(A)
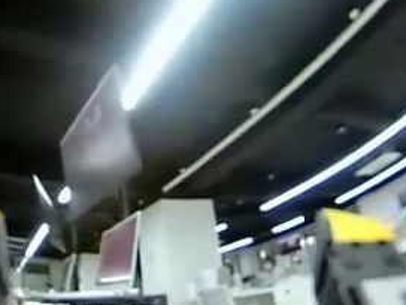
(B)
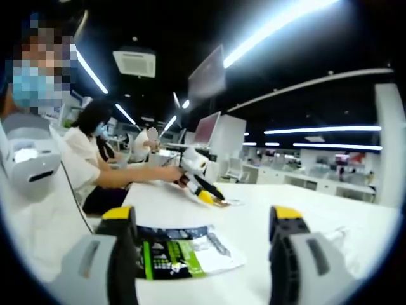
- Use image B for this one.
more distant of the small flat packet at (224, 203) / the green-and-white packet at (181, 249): small flat packet
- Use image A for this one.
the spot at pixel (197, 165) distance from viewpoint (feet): 13.2
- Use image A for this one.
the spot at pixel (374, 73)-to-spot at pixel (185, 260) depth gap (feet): 4.3
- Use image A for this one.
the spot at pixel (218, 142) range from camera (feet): 12.4
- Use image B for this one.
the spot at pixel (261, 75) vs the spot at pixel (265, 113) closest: spot at pixel (261, 75)
